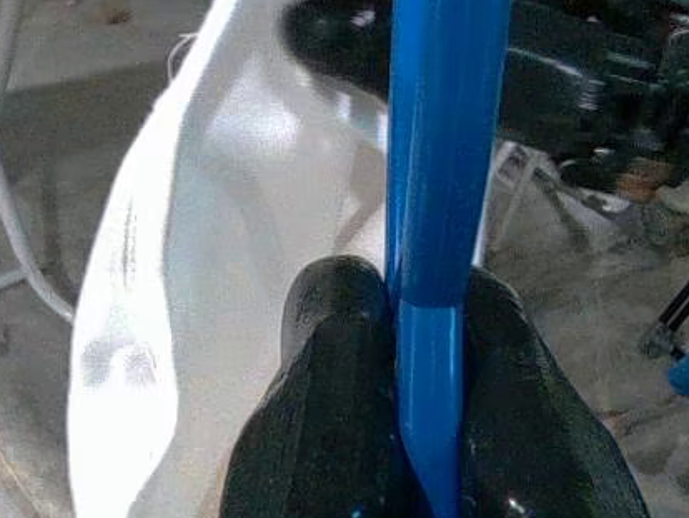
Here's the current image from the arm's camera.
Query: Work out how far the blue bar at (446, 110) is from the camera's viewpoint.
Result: Around 0.063m
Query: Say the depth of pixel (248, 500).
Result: Around 0.062m
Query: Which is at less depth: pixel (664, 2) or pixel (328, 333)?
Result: Pixel (328, 333)
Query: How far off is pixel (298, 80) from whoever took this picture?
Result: Around 0.162m
